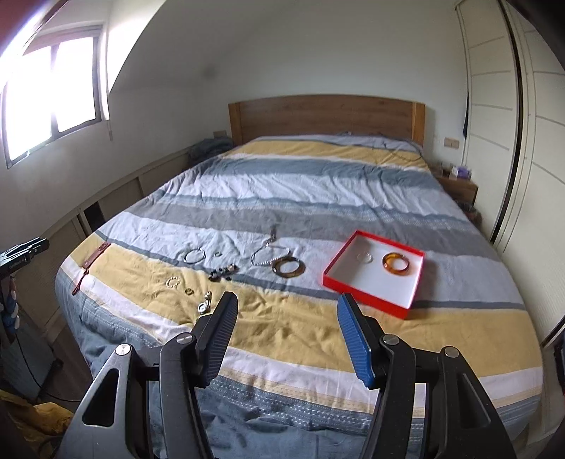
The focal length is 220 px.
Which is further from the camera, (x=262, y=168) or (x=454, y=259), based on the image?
(x=262, y=168)

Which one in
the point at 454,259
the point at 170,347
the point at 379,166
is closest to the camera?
the point at 170,347

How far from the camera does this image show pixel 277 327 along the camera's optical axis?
0.403 metres

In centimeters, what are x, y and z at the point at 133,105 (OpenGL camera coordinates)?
(-128.4, 112.1, -120.0)

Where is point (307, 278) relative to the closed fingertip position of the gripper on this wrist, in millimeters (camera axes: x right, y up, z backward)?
(45, -53, -381)

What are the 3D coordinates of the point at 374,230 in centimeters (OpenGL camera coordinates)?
(27.3, 3.4, -64.9)

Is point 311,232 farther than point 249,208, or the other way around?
point 249,208

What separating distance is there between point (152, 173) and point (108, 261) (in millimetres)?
1393

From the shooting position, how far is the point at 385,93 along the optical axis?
56.66 inches

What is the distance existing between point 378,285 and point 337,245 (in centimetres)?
17.8

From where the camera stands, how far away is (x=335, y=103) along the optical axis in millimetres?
1598

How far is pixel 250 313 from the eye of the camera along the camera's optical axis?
1.419 feet

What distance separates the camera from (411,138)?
5.025 ft

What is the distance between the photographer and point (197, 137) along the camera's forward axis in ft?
6.918

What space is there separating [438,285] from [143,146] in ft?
7.007

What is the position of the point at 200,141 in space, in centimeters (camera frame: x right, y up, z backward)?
(-100.1, 113.7, -216.8)

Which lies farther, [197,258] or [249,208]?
[249,208]

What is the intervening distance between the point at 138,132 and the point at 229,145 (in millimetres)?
961

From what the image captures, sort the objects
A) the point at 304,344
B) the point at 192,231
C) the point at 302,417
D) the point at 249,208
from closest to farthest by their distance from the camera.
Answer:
the point at 302,417 < the point at 304,344 < the point at 192,231 < the point at 249,208

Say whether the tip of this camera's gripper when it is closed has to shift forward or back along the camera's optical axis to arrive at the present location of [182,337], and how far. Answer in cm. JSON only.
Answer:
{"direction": "back", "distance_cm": 5.6}

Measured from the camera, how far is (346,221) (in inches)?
27.73

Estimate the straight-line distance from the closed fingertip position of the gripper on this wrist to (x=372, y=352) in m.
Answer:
0.069

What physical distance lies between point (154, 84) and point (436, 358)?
7.546ft

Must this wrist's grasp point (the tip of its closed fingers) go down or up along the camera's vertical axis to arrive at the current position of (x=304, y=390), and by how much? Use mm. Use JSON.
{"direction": "down", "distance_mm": 198}

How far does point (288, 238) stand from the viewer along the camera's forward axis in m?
0.648

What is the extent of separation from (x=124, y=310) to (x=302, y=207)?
0.683 m

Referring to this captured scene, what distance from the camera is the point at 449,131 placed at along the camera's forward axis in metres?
1.414
